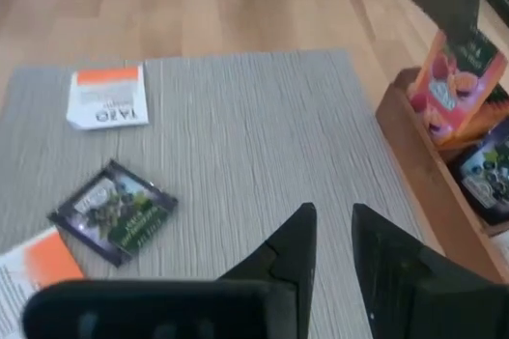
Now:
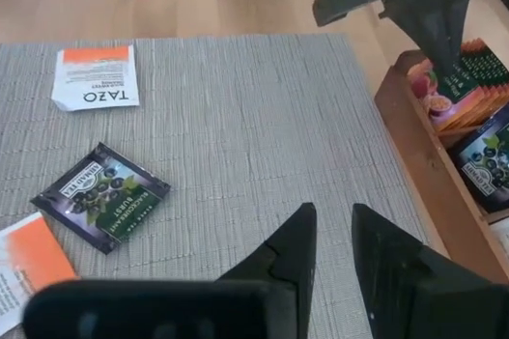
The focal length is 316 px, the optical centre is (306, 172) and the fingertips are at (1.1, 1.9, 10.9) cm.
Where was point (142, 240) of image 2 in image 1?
[151, 253]
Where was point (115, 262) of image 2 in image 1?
[126, 274]
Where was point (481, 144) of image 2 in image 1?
[480, 158]
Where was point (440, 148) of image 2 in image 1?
[440, 162]
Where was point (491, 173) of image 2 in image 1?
[491, 186]
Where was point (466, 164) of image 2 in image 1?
[467, 178]
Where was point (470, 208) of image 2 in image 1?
[470, 220]
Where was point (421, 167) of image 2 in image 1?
[422, 180]
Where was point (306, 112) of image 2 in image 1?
[308, 126]
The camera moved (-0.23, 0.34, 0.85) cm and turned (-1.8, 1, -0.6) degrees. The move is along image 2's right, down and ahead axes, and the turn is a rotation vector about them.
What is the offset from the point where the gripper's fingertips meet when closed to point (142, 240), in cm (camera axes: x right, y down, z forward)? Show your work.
Same point in image 1: (151, 253)
Lens distortion: small
With the camera's turn undone = (151, 253) rotated by (1.8, -1, 0.6) degrees = (144, 242)
Parallax in x = 144 - 142 = 2 px, too small to triangulate
Estimated depth ≈ 22.9 cm
Right of the camera = (x - centre x) · depth / focal length = (142 - 306) · 22.9 / 316 = -11.9 cm
Down from the camera = (y - centre y) · depth / focal length = (240 - 172) · 22.9 / 316 = 4.9 cm
Offset = (right, down, depth) - fingertips = (-11.9, 4.9, 22.9) - (1.1, 1.9, 10.9) = (-13.0, 3.0, 12.0) cm
Between the fingers? no
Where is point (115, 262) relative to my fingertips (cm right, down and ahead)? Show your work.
Same point in image 1: (126, 274)
Lens distortion: small
With the camera's turn undone = (126, 274) rotated by (1.8, -1, 0.6) degrees = (119, 262)
Parallax in x = 119 - 115 = 4 px, too small to triangulate
Estimated depth ≈ 21.8 cm
Right of the camera ≈ -13.3 cm
Down from the camera ≈ 6.3 cm
Offset = (right, down, depth) - fingertips = (-13.3, 6.3, 21.8) - (1.1, 1.9, 10.9) = (-14.4, 4.4, 10.9) cm
Between the fingers? no
